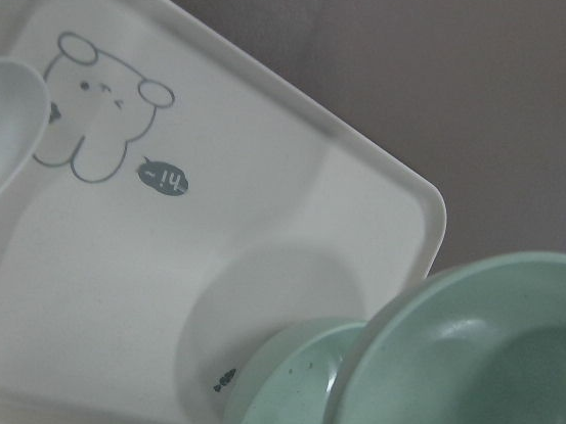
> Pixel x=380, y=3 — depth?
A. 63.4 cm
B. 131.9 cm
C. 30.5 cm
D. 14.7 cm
C.
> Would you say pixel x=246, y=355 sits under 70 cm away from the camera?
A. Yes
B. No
A.
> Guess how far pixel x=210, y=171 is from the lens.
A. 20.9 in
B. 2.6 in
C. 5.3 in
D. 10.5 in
D.
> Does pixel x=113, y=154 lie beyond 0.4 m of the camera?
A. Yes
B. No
B.
